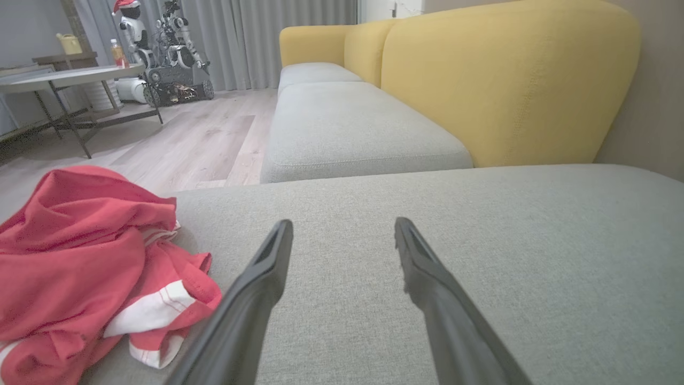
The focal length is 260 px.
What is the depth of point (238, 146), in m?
1.640
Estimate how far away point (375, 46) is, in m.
1.539
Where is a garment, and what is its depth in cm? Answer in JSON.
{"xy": [79, 256], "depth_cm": 18.9}
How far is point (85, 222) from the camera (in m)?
0.202
